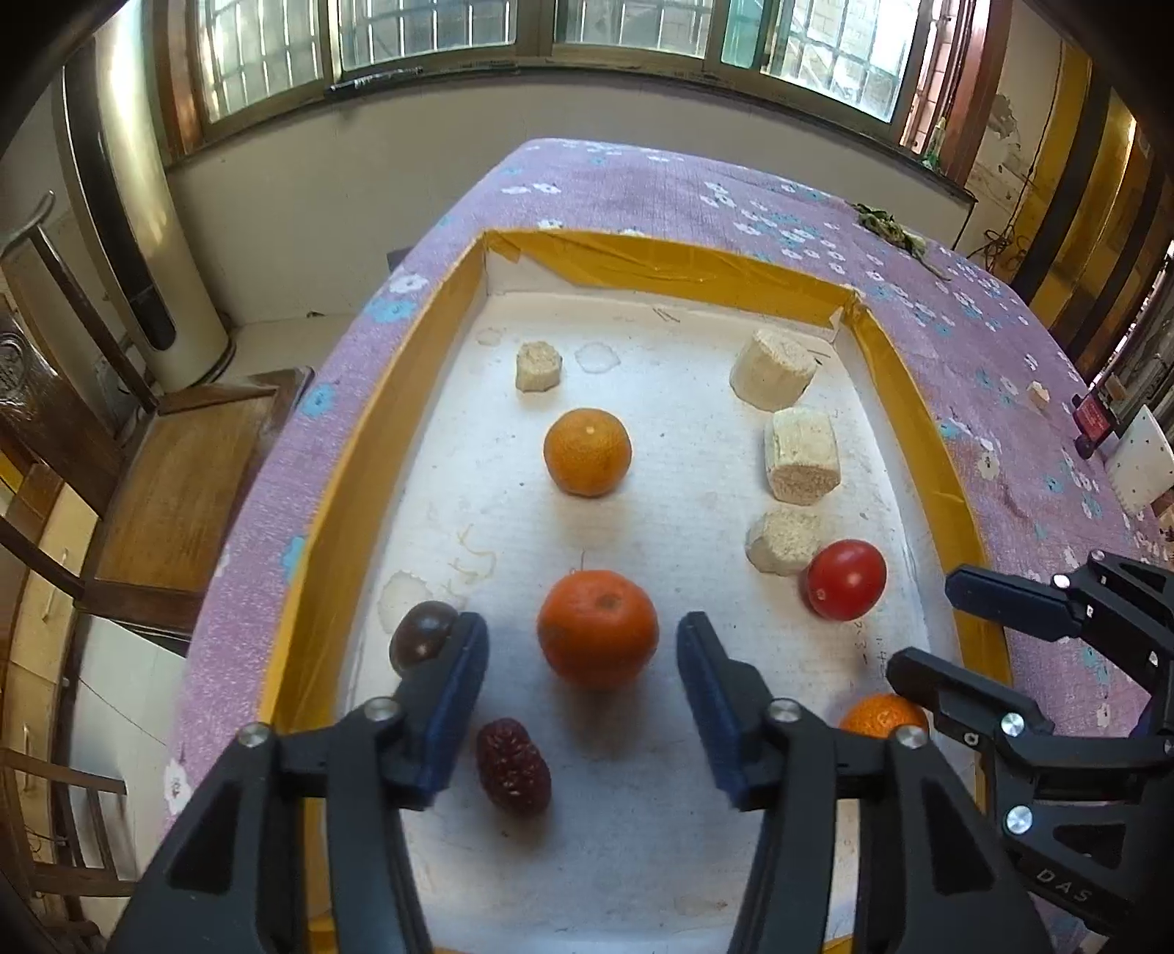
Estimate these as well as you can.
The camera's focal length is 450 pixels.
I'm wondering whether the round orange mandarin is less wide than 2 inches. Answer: Yes.
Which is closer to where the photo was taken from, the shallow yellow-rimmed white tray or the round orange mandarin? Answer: The round orange mandarin.
